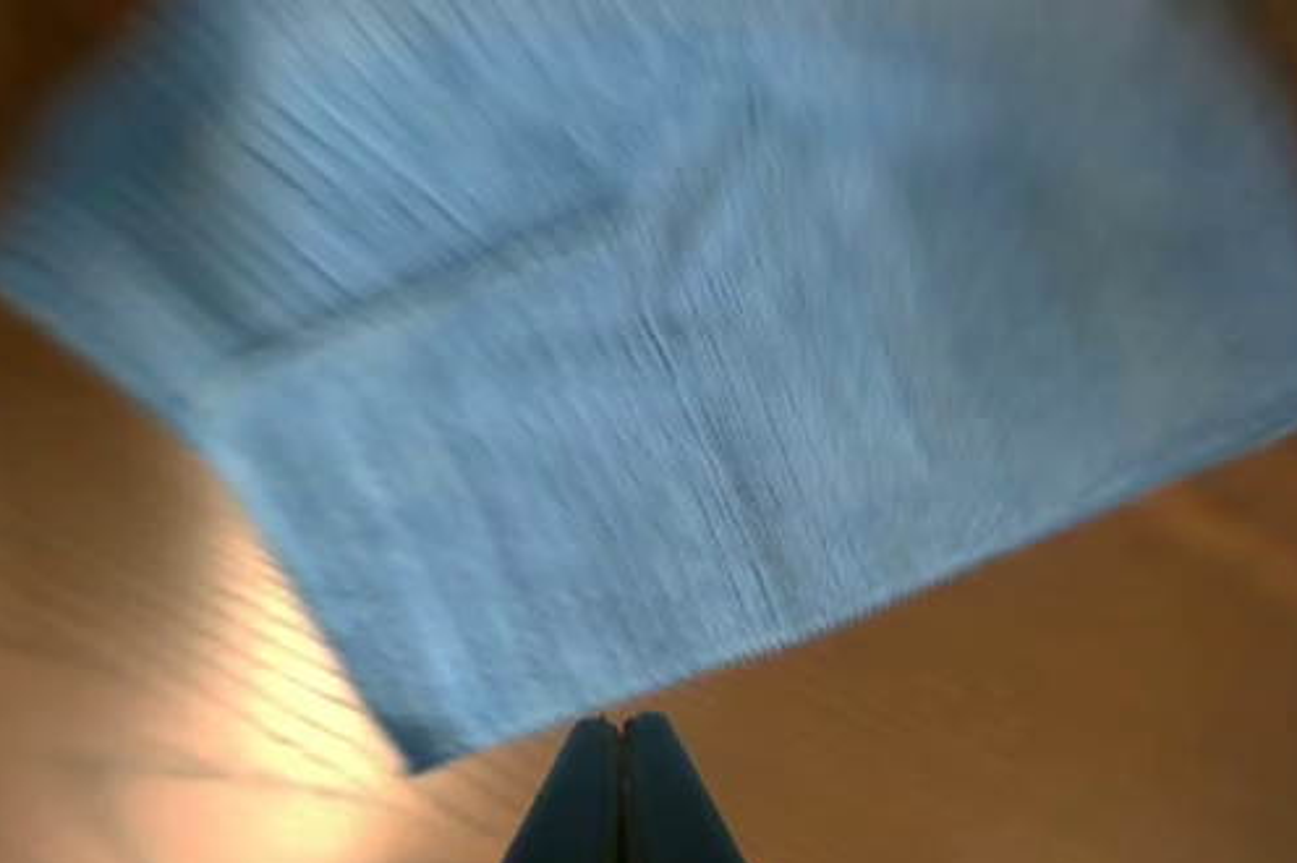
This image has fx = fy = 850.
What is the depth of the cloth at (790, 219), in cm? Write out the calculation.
Actual size ~ 34.1 cm
Endpoints: (174, 425), (1253, 65)
Size in pixels = sqrt((1253 - 174)**2 + (425 - 65)**2) = 1137 px
Depth = focal length * actual size / size in pixels = 850 * 34.1 / 1137 = 25.5 cm
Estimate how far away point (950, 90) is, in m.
0.246
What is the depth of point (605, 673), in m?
0.274
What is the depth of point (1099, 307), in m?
0.253
